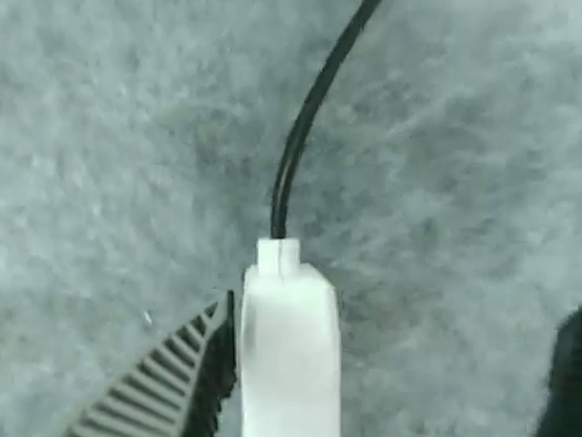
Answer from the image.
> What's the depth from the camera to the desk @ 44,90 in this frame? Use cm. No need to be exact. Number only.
12
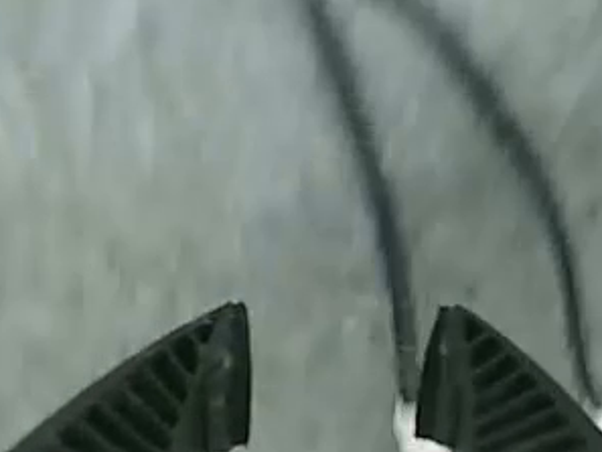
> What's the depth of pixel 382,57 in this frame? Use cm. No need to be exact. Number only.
20
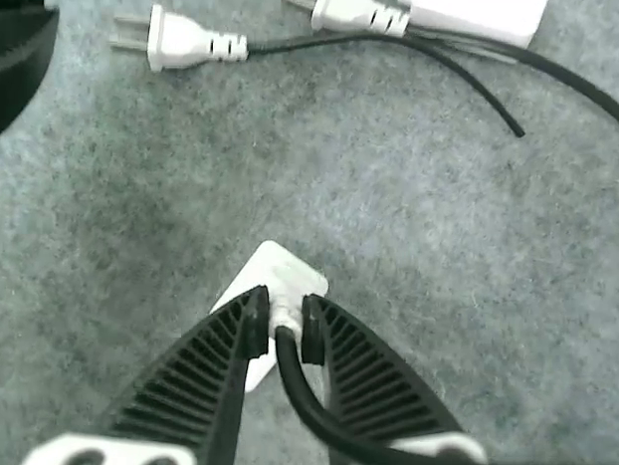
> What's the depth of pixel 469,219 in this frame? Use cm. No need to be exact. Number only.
18
